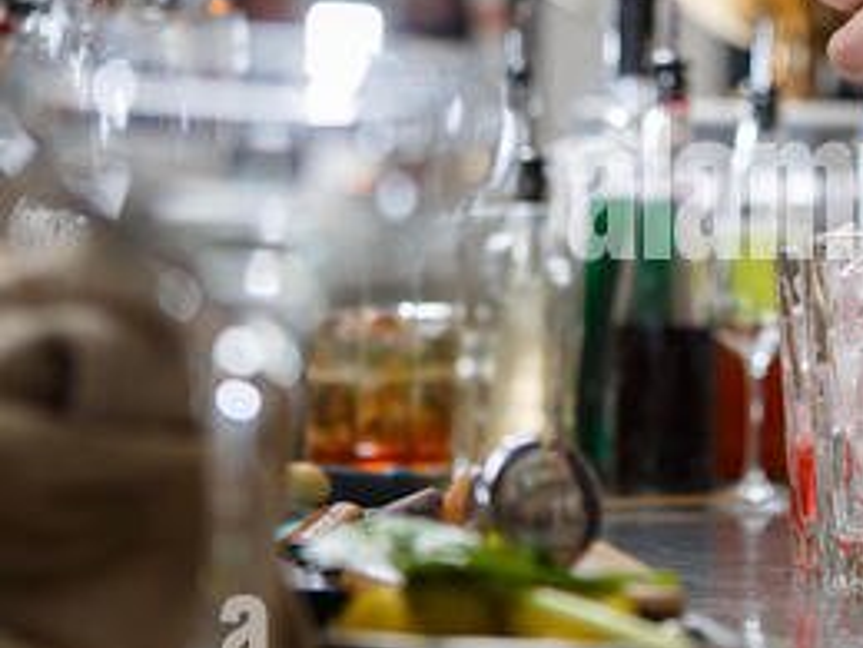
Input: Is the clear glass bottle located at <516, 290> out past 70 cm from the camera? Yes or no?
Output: yes
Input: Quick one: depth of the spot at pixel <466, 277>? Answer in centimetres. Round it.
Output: The spot at pixel <466, 277> appears at a camera distance of 159 cm.
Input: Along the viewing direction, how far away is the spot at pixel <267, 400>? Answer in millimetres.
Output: Relative to the camera, the spot at pixel <267, 400> sits at a depth of 1023 mm.
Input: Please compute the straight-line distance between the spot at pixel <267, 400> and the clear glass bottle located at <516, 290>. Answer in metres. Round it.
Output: Measured in 3D, the distance from the spot at pixel <267, 400> to the clear glass bottle located at <516, 290> is 0.57 m.
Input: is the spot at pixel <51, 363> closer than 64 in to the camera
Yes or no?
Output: yes
